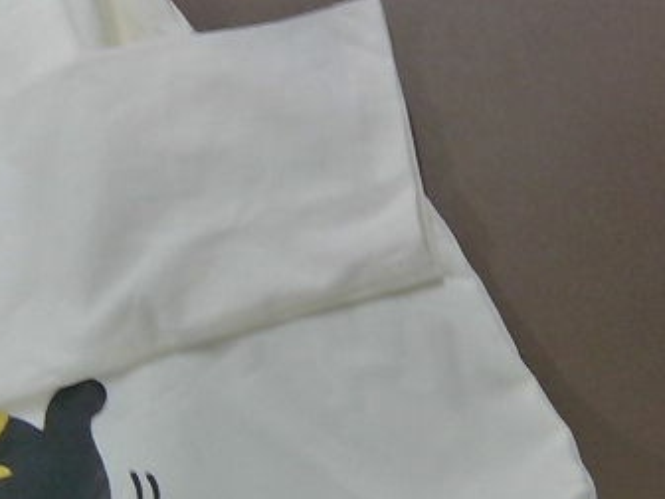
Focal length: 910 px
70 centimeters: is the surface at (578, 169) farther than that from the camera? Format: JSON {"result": false}
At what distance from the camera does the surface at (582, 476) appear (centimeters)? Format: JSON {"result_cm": 31.4}
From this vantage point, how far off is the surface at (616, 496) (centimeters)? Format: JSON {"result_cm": 31.9}
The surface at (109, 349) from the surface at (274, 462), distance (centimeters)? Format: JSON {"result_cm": 8.5}
